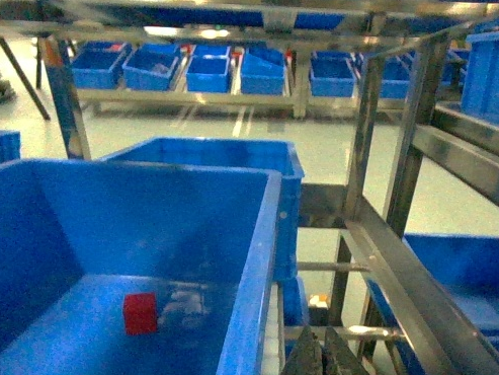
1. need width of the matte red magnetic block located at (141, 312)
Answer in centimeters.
3.6
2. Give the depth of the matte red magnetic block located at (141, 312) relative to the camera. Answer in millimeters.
468
